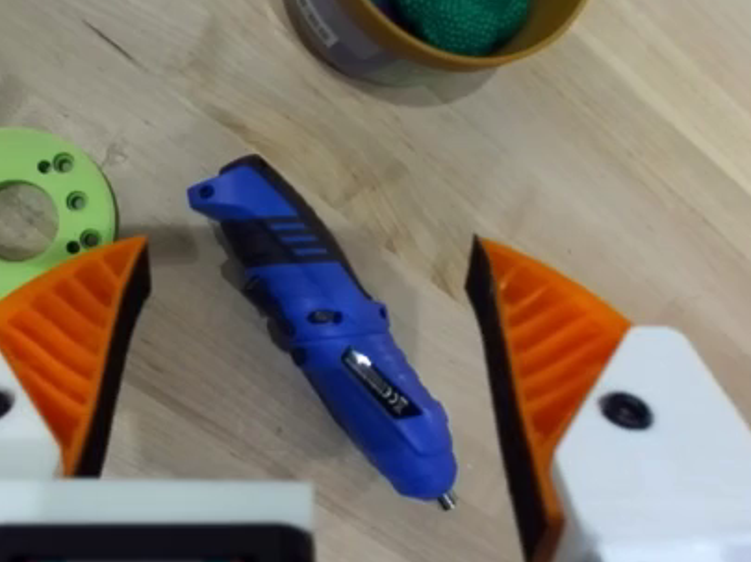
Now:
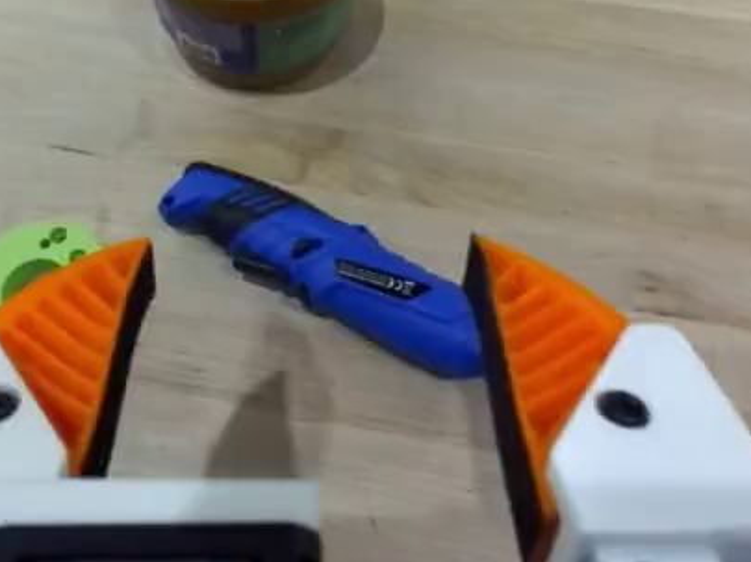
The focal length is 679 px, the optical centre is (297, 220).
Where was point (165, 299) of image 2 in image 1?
hidden
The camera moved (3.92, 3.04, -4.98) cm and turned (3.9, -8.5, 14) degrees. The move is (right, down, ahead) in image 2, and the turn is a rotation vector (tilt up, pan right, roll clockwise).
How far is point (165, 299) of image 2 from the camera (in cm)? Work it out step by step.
Match in image 1: hidden, so can't triangulate
Depth by eye ≈ 31.1 cm
